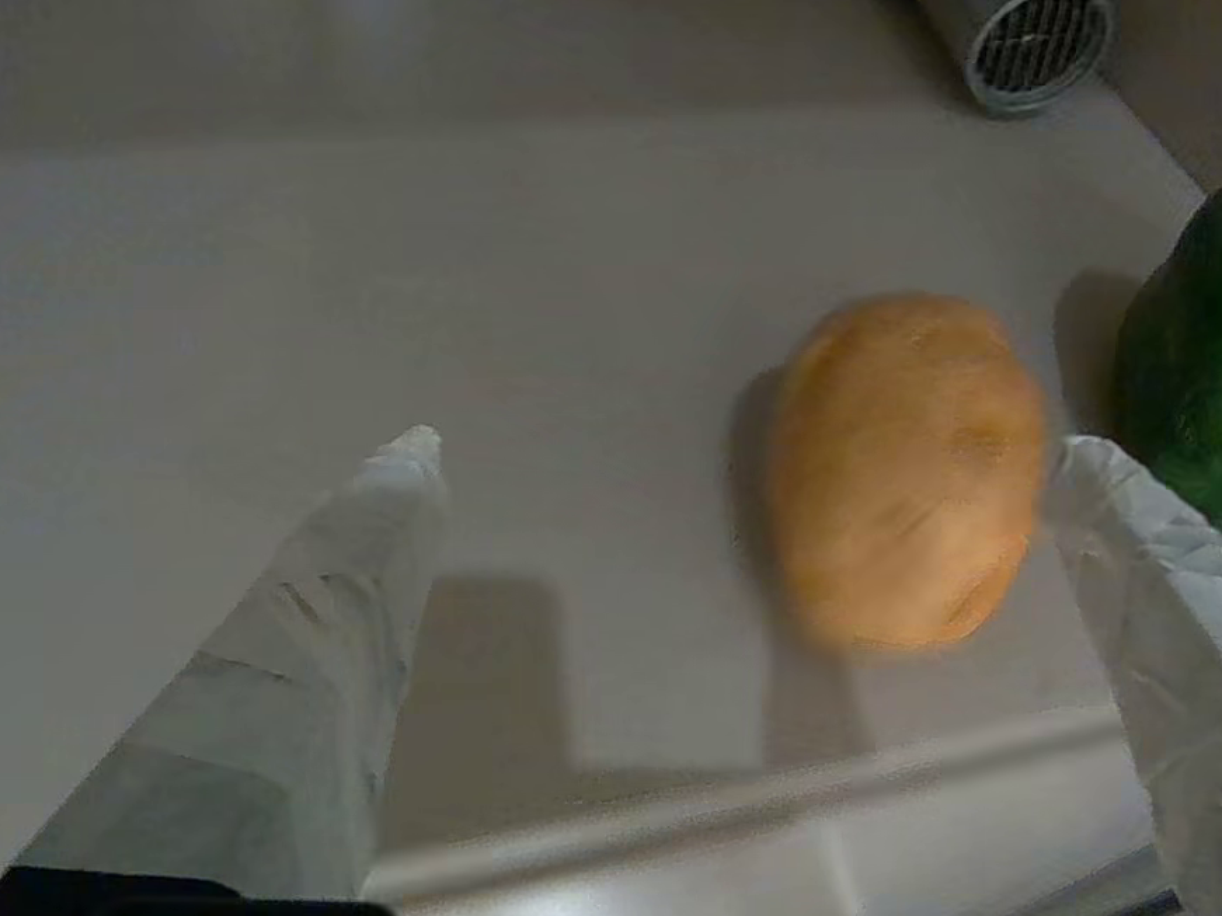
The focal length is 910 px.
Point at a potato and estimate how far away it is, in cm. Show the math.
Location: (912, 425)
Edges: (902, 647), (909, 295)
Span in pixels = sqrt((909 - 902)^2 + (647 - 295)^2) = 352 px
Physical span ≈ 7.7 cm
Depth = focal length * physical span / span in pixels = 910 * 7.7 / 352 = 19.9 cm
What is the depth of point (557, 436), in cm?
25.4
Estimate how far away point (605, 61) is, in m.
0.367
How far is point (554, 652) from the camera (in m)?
0.219
